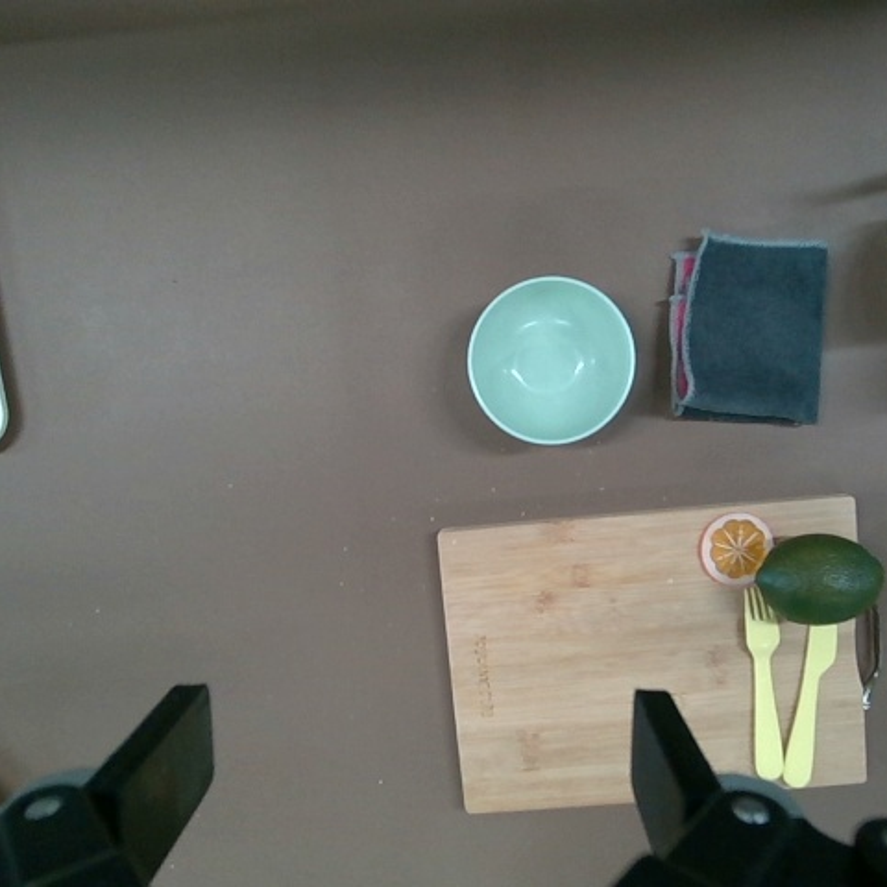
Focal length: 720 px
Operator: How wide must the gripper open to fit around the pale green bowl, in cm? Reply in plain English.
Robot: Just about 12.1cm.
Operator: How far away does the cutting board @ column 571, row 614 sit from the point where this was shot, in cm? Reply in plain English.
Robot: Close to 57.1cm.
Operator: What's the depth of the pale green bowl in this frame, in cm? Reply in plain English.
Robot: Roughly 55.2cm.
